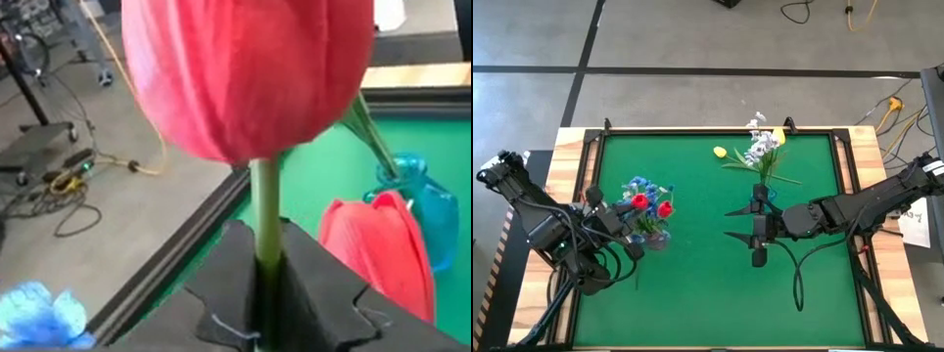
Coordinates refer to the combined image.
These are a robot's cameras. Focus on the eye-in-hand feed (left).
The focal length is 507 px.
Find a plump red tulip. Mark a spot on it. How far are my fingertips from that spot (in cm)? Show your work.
Where the fingertips would meet: at (260, 243), depth ~ 11.0 cm
Plump red tulip: at (247, 3), depth ~ 7.5 cm
Ahead = object depth - fingertip depth = 7.5 - 11.0 = -3.5 cm
Right of the fingertips ~ -0.5 cm
Down from the fingertips ~ -4.2 cm
Straight-line distance = sqrt(ahead**2 + right**2 + down**2) = sqrt((-3.5)**2 + (-0.5)**2 + (-4.2)**2) = 5.5 cm
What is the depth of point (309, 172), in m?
0.75
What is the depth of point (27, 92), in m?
3.58
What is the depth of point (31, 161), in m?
3.42
